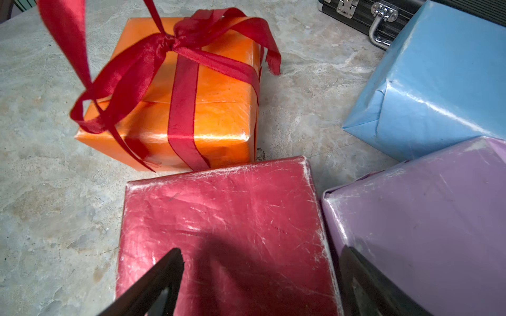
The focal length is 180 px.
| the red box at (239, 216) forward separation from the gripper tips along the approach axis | 2.6 centimeters |
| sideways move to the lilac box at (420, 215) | right by 10.6 centimeters |
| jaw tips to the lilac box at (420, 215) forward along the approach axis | 2.6 centimeters |
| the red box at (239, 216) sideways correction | left by 1.2 centimeters |
